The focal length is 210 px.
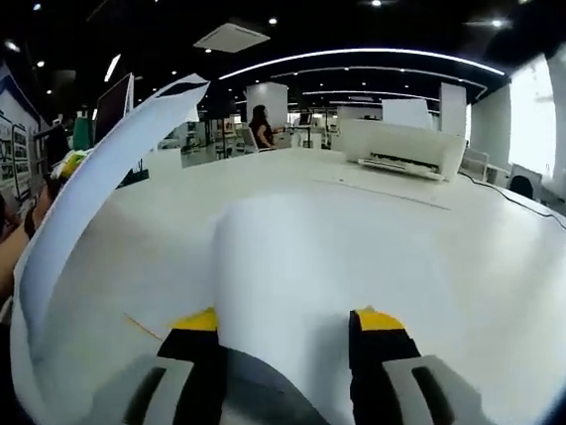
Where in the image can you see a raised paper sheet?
(296,266)

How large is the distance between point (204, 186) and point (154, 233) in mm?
207

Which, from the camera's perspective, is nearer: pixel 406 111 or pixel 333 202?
pixel 333 202

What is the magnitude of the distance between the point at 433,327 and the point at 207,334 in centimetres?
13.6

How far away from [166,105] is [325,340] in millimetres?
207

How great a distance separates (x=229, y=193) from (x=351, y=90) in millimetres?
6001

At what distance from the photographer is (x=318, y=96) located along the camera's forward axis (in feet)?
17.149

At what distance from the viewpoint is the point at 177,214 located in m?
0.273

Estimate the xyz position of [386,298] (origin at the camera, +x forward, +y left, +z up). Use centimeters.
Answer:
(12.6, -7.3, -6.1)

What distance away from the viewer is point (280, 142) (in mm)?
3458

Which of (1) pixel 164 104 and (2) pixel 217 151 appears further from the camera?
(2) pixel 217 151

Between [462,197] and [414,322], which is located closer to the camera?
[414,322]

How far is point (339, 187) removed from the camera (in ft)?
1.250

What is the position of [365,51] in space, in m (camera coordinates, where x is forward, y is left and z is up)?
(2.778, -1.496, 3.007)

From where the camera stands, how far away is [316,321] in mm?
112

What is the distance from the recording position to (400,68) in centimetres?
345.6

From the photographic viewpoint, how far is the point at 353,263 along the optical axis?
168mm

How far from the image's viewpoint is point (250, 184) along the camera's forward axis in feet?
1.336
